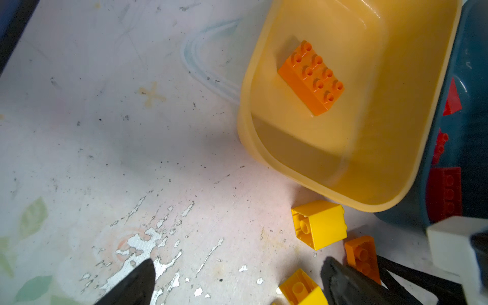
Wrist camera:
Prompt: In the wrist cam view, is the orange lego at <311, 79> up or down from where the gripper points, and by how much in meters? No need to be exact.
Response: 0.08 m up

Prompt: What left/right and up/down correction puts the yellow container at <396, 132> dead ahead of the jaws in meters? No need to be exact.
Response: 0.16 m to the right, then 0.04 m up

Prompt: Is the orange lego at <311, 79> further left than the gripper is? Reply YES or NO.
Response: NO

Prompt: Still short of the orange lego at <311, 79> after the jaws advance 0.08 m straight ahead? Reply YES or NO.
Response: YES

